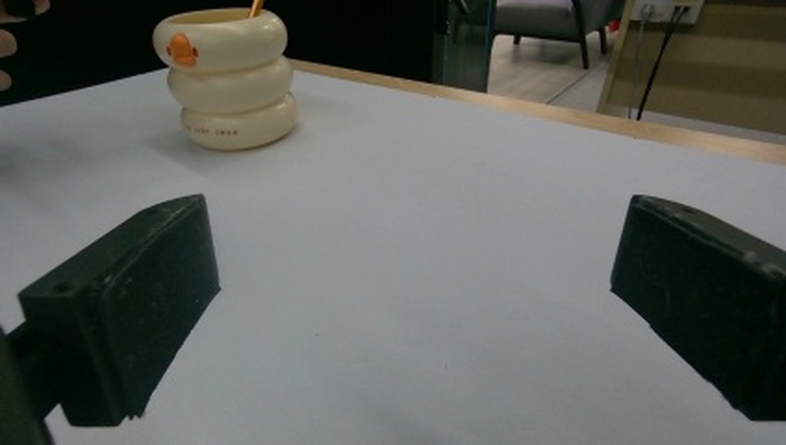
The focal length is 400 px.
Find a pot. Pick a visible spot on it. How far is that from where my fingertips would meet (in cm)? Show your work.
Where the fingertips would meet: pixel (423, 245), depth: about 11.2 cm
Pot: pixel (230, 78), depth: about 30.9 cm
Ahead = object depth - fingertip depth = 30.9 - 11.2 = 19.7 cm
Right of the fingertips: about -13.3 cm
Down from the fingertips: about -11.7 cm
Distance = sqrt(ahead^2 + right^2 + down^2) = sqrt(19.7^2 + (-13.3)^2 + (-11.7)^2) = 26.5 cm
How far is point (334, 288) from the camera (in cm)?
20.8
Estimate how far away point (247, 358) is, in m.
0.17
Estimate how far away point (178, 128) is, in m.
0.39
